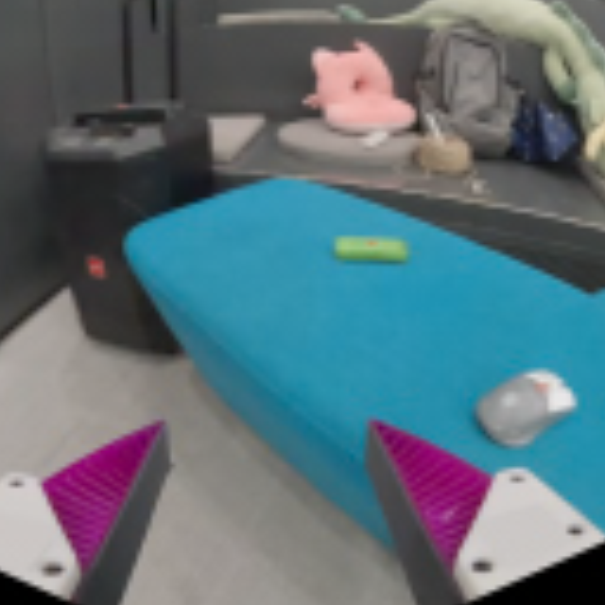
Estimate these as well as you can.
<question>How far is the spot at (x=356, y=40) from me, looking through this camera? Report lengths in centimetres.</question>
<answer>It's 120.4 centimetres away.</answer>
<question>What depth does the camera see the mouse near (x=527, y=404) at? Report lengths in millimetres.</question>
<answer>I'd say 354 millimetres.</answer>
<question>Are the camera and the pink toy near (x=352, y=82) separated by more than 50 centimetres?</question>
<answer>yep</answer>
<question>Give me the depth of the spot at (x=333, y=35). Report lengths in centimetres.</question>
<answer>Somewhere near 121.5 centimetres.</answer>
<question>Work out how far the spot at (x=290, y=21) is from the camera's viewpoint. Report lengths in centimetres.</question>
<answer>The depth is 122.4 centimetres.</answer>
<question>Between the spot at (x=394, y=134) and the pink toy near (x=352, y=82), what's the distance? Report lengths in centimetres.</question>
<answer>It's about 22.6 centimetres.</answer>
